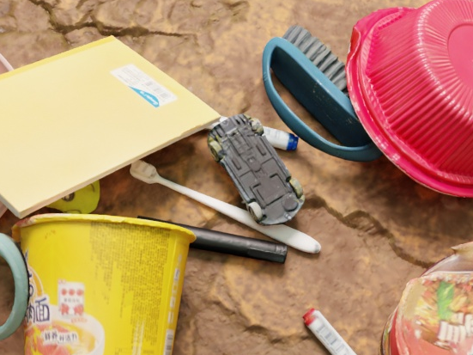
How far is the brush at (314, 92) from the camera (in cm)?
69.3
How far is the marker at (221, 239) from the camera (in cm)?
67.0
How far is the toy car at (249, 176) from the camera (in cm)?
67.5
